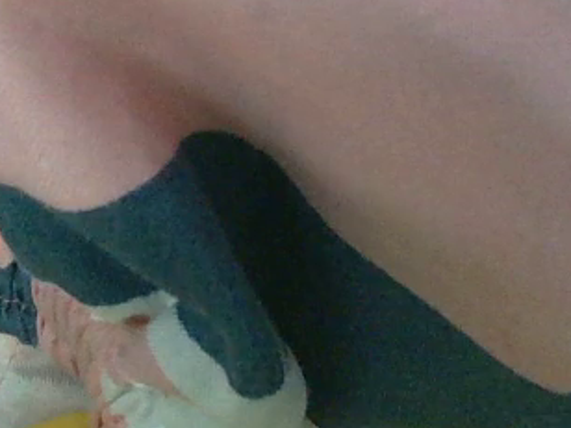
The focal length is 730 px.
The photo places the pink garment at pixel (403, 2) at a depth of 50 mm.
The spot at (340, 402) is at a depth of 77 mm.
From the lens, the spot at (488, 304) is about 64 mm away.
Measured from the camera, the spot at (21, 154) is 60 mm away.
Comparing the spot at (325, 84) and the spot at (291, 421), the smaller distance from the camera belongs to the spot at (325, 84).
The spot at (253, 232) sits 67 mm from the camera.
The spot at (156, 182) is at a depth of 59 mm.
